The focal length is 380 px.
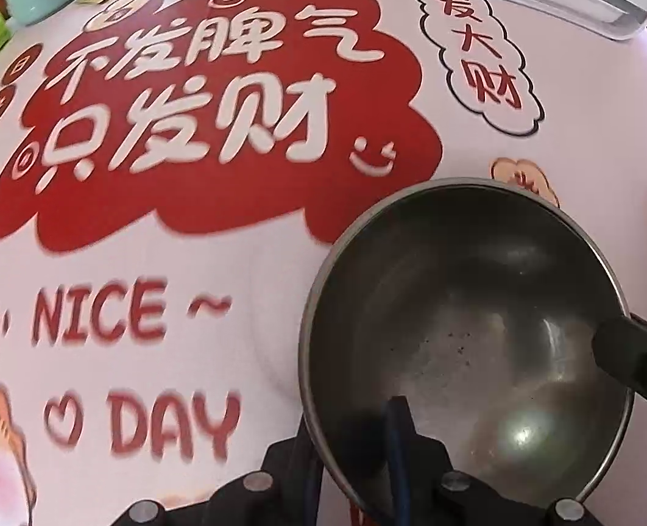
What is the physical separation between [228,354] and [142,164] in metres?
0.126

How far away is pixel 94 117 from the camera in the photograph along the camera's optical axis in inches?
8.62

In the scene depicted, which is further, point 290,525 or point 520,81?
point 520,81

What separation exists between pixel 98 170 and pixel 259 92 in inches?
4.40

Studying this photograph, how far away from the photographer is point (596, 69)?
0.260m

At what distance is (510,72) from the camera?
240 millimetres

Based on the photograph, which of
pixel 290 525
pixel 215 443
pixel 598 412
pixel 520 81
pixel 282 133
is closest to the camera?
pixel 290 525

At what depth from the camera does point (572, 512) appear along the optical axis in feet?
0.167

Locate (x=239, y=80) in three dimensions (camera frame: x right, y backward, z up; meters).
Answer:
(-0.057, -0.226, 0.124)

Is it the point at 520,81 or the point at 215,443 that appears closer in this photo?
the point at 215,443

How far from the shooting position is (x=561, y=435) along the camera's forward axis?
0.319ft

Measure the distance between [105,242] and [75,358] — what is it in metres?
0.065

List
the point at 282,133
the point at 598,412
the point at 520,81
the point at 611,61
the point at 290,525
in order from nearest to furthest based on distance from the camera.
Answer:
the point at 290,525
the point at 598,412
the point at 282,133
the point at 520,81
the point at 611,61

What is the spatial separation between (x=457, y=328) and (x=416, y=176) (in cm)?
10.6

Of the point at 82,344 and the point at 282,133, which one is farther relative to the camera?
the point at 282,133

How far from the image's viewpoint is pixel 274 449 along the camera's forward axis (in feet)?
0.290

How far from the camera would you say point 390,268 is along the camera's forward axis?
0.372ft

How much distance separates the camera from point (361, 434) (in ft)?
0.330

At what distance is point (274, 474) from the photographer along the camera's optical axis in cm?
7.7

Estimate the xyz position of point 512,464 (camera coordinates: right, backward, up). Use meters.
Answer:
(0.064, -0.102, -0.067)

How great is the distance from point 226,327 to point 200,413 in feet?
0.137

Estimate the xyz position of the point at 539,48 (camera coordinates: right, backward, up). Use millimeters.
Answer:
(188, -260, 206)

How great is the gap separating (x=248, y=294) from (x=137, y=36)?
263 mm
